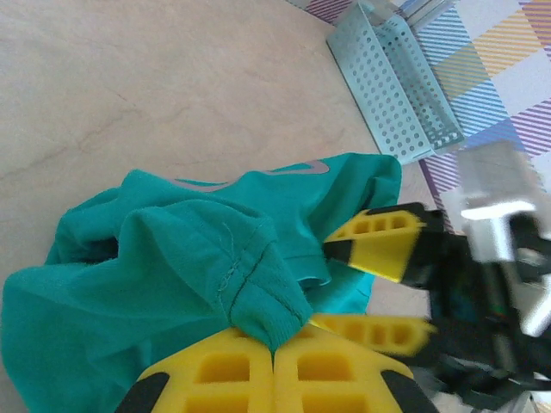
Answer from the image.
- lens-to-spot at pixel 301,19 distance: 588 millimeters
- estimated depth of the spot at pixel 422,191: 656 millimeters
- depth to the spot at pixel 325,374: 72 millimeters
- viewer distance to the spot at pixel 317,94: 529 millimeters
